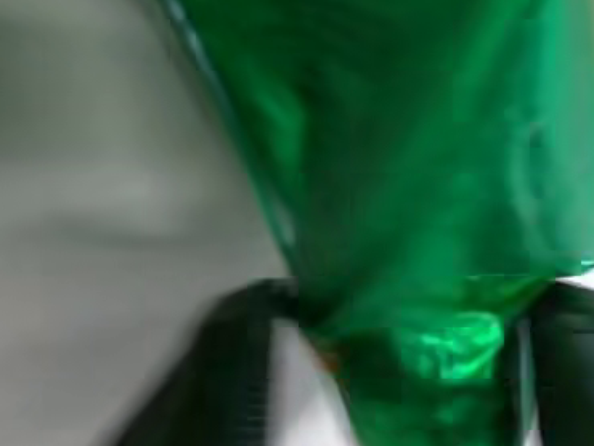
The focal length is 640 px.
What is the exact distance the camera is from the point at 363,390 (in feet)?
0.278

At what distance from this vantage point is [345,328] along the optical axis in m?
0.082

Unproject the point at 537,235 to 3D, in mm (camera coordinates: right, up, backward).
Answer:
(31, -2, -80)

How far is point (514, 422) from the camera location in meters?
0.084

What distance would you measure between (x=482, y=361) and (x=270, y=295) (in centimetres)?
3.0

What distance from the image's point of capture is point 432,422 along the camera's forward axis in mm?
86

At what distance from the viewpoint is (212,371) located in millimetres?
73

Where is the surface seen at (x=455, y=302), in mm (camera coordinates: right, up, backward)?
(21, -11, -84)

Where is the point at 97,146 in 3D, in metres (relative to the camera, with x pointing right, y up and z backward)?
(-0.029, 0.011, -0.094)

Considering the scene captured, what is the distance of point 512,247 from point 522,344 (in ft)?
0.044

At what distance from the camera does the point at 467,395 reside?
84 mm

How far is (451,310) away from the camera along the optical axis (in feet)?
0.275

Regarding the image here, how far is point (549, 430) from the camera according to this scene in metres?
0.078

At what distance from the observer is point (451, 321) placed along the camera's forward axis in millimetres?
84

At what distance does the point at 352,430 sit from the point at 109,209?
4.8 centimetres
